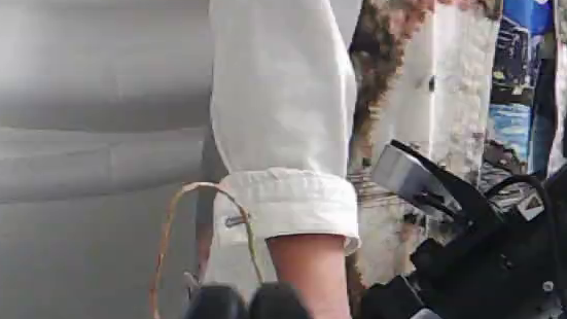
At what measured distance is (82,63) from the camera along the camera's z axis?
110.5 cm

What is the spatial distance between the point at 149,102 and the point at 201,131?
87 mm

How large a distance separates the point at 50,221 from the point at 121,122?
150mm

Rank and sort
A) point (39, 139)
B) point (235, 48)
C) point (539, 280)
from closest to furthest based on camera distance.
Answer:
point (539, 280), point (235, 48), point (39, 139)

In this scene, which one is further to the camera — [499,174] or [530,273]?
[499,174]

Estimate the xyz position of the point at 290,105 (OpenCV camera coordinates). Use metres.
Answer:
(0.006, -0.043, 0.737)

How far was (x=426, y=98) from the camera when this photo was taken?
2.613 ft

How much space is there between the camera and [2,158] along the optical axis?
1.07m

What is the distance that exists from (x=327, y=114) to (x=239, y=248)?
0.13 m

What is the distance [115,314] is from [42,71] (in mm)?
352

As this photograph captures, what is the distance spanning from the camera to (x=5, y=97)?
1.06 m

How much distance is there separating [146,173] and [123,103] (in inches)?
3.87

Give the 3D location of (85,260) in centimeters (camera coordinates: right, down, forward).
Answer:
(-25.3, 13.0, 117.9)

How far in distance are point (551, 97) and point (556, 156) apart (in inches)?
2.21

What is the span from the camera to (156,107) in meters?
1.18

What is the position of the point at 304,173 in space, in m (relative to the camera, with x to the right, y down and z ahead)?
(0.016, 0.011, 0.729)

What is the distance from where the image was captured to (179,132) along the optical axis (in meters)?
1.21

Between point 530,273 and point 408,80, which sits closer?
point 530,273

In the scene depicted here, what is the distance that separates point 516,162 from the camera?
84.8 cm

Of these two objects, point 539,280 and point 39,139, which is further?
point 39,139

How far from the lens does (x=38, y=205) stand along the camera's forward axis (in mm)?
1117

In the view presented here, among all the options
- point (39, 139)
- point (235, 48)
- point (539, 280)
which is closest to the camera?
point (539, 280)

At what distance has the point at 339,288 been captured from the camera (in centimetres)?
74.2
